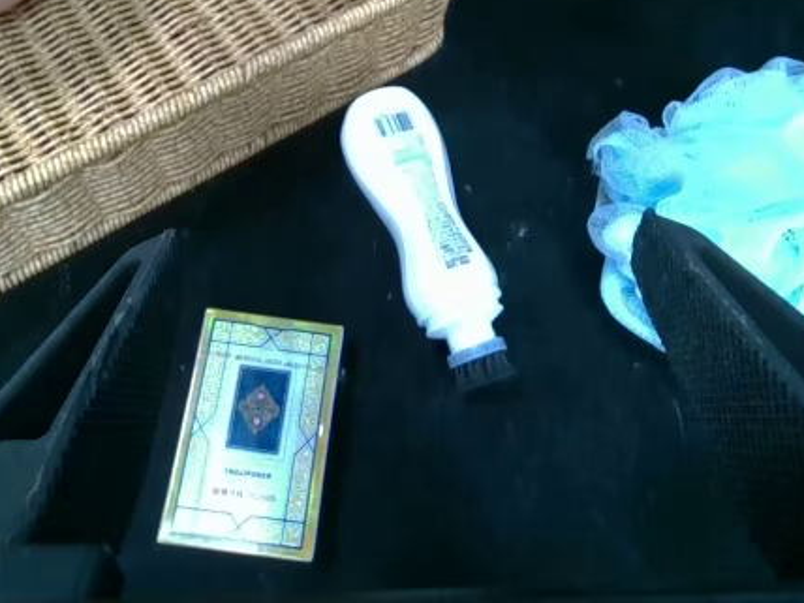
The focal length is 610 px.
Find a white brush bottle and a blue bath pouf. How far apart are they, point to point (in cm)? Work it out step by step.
White brush bottle: at (417, 226), depth: about 27.3 cm
Blue bath pouf: at (788, 171), depth: about 22.3 cm
Gap across the image: about 13.4 cm
Depth gap = 27.3 - 22.3 = 5.0 cm
Distance = sqrt(gap across the image^2 + depth gap^2) = sqrt(13.4^2 + 5.0^2) = 14.3 cm
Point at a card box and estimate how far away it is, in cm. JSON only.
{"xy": [256, 432], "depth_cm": 25.0}
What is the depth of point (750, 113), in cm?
24.2
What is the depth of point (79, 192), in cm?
25.6
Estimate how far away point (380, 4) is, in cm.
27.3
